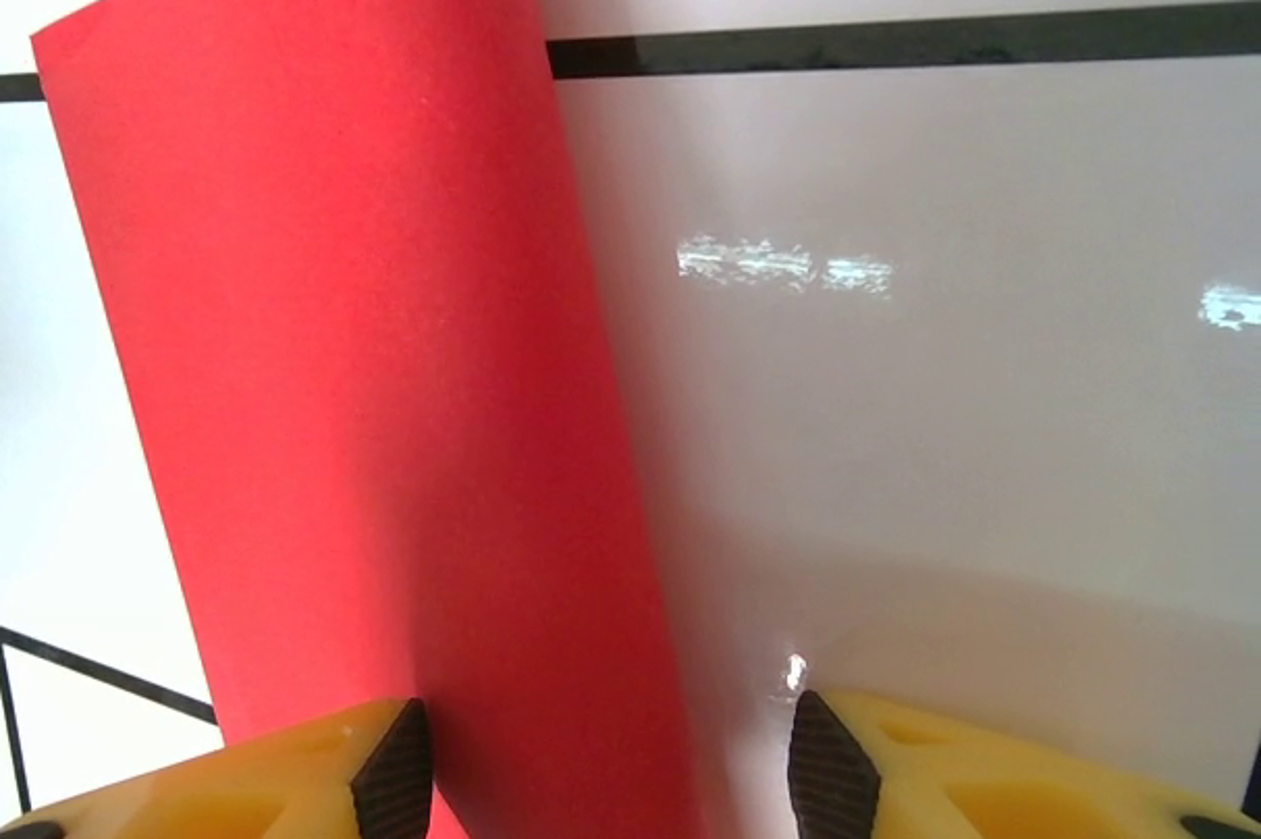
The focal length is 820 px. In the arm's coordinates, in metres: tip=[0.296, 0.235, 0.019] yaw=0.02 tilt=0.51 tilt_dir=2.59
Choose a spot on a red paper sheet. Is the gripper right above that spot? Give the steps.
Red paper sheet: at (308, 119)
Going straight down, the gripper lands at: (634, 712)
Offset right in the picture: about -0.041 m
Offset up in the picture: about 0.071 m
Picture right, in the arm's axes = (cos(yaw), sin(yaw)) = (cos(0.02), sin(0.02)) = (1.000, 0.020)
Picture up, in the arm's axes = (-sin(yaw), cos(yaw)) = (-0.020, 1.000)
Move = offset right * picture right + offset up * picture up = -0.041 * (1.000, 0.020) + 0.071 * (-0.020, 1.000) = (-0.042, 0.070) m
New position = tip + move = (0.296, 0.235) + (-0.042, 0.070) = (0.254, 0.305) m
Length of the move = sqrt((-0.042)^2 + 0.070^2) = 0.082 m
Lined up (within 0.02 m)? 0.082 >= 0.02, so no
